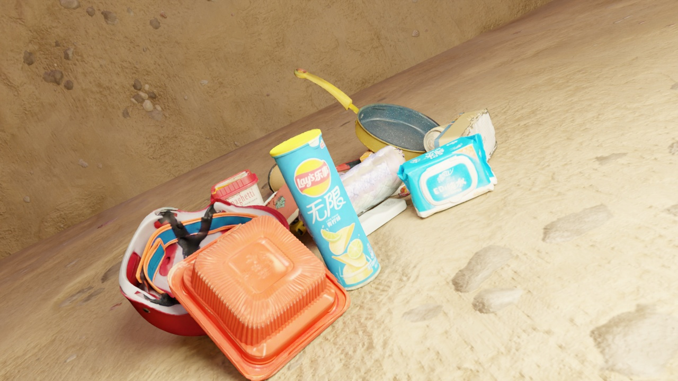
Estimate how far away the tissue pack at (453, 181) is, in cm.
75.8
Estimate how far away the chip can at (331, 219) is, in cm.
64.7
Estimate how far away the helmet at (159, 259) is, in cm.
72.1
